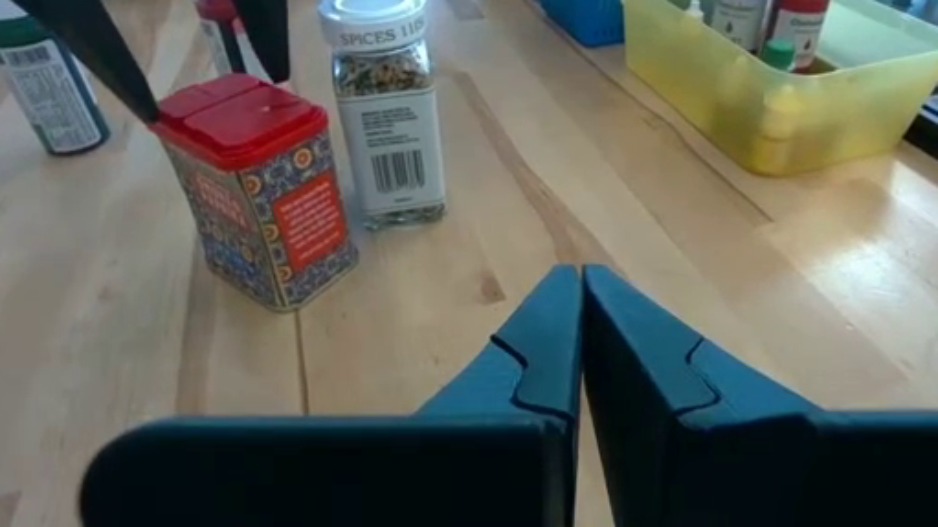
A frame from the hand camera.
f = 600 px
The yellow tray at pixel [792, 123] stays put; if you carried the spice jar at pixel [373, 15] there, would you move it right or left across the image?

right

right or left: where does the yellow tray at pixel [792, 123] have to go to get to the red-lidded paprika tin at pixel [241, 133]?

left

